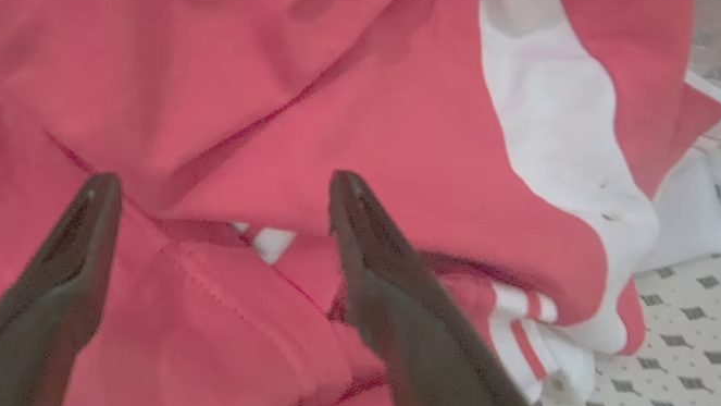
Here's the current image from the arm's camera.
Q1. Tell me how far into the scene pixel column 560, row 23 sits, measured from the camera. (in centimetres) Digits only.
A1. 17.3

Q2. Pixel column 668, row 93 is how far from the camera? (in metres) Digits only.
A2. 0.174

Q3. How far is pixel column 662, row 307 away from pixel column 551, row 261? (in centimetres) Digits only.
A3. 7.8

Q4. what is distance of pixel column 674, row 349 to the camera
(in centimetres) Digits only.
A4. 20.3

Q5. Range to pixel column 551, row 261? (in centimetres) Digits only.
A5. 15.8

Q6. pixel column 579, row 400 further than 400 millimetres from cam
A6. No

